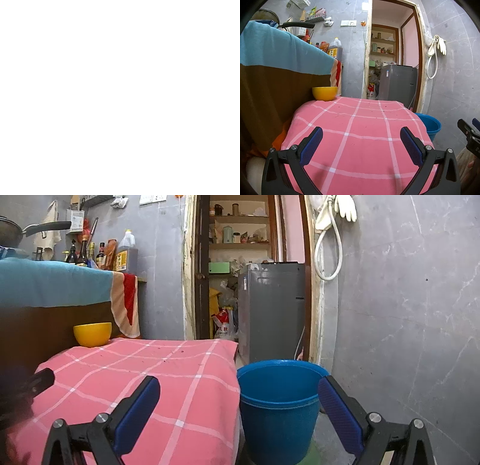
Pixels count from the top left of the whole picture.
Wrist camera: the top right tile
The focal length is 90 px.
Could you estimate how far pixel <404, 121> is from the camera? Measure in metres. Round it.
roughly 0.27 metres

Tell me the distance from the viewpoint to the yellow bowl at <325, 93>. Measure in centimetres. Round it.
roughly 39 centimetres

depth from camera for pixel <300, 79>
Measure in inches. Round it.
roughly 11 inches

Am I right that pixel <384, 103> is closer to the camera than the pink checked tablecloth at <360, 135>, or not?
nope

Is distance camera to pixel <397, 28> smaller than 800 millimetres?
nope

